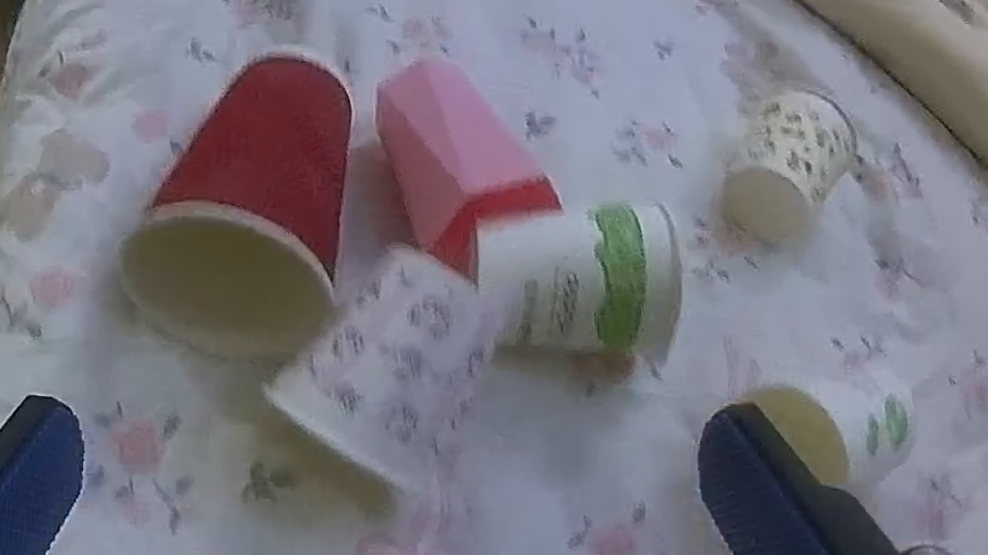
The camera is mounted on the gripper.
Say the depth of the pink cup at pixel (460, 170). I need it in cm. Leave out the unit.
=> 30.6
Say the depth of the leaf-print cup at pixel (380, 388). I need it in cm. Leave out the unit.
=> 23.6
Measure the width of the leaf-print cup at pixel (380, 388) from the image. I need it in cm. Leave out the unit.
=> 5.5
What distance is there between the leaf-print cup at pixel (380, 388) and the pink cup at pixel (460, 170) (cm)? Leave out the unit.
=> 10.7
